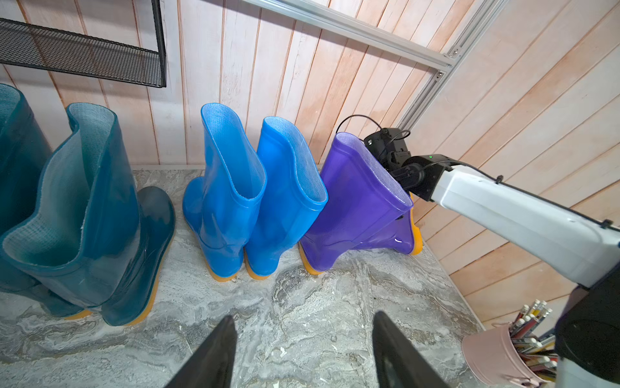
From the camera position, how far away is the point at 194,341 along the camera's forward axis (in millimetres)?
353

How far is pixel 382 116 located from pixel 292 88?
34.8 centimetres

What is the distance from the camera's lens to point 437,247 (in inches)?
29.11

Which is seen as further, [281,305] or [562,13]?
[562,13]

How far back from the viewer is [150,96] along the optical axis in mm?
448

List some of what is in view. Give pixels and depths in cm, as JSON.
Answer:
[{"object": "purple boot", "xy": [355, 201], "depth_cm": 35.3}]

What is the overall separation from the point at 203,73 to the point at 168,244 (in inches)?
13.29

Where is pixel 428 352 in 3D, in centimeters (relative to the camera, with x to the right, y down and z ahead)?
(27.2, 31.6, 47.6)

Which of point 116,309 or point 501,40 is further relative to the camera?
point 501,40

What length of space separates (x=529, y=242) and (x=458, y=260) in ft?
1.572

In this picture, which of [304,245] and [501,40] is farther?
[501,40]

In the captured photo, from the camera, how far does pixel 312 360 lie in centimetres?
39.2

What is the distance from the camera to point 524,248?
277 millimetres

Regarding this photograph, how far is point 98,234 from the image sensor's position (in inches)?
6.80

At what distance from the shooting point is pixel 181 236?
0.447 meters

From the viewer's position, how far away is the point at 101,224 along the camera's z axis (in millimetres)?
179

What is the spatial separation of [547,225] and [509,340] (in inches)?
11.90

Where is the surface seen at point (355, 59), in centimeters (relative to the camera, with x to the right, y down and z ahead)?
(13.0, -33.4, 55.8)
